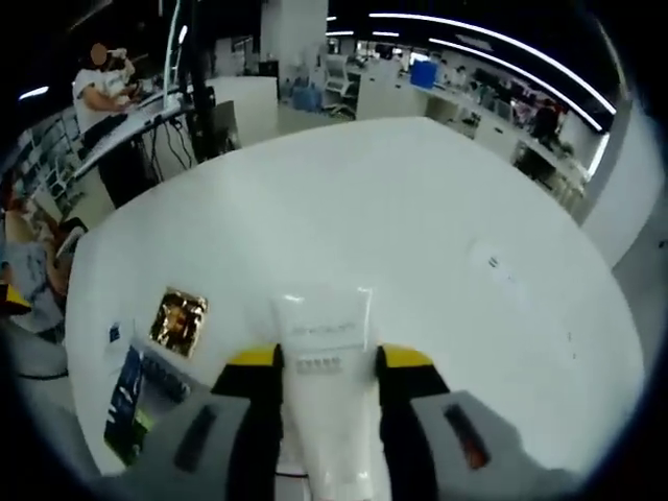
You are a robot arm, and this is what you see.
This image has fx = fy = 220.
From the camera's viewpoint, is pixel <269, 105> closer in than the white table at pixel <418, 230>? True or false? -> false
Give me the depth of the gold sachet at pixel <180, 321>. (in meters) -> About 0.172 m.
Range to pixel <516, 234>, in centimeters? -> I'd say 28.9 cm.
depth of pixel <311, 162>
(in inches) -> Looks like 14.6 in.
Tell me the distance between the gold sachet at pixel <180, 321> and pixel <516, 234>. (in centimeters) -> 50.5 cm
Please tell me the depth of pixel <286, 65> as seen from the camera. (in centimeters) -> The camera is 283.8 cm from pixel <286, 65>.
